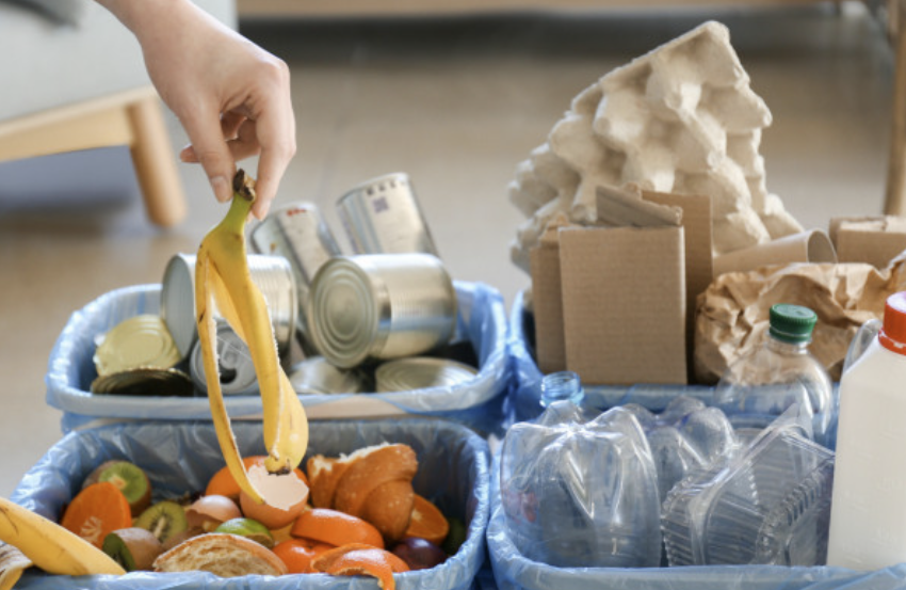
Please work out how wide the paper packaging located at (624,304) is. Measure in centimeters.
about 9.5 cm

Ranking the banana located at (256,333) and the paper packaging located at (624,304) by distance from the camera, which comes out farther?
the paper packaging

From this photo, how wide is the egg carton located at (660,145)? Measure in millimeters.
about 222 mm

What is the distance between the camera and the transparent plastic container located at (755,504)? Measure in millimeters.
about 1086 mm

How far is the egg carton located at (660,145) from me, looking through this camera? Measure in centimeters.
about 136.6 cm

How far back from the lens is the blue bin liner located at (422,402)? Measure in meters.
about 1.296 m

